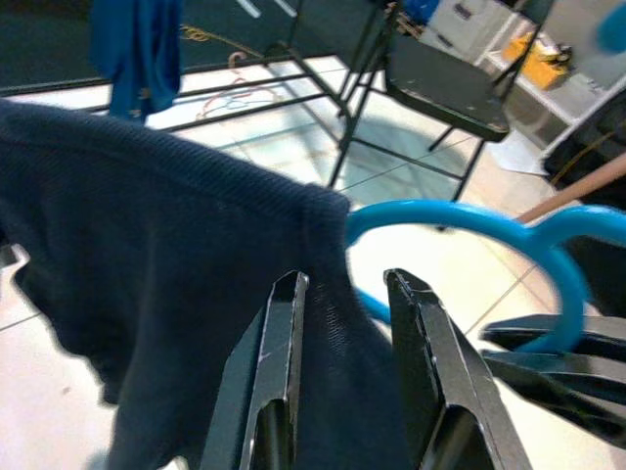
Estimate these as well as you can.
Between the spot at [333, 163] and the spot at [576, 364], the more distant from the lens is the spot at [333, 163].
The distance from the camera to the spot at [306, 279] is 0.096 meters.
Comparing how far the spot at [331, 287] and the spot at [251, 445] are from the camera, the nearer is the spot at [251, 445].
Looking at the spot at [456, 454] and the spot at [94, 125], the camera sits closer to the spot at [456, 454].
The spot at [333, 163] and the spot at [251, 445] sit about 1.141 meters from each other.
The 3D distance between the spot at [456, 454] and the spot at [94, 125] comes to 0.128 meters.
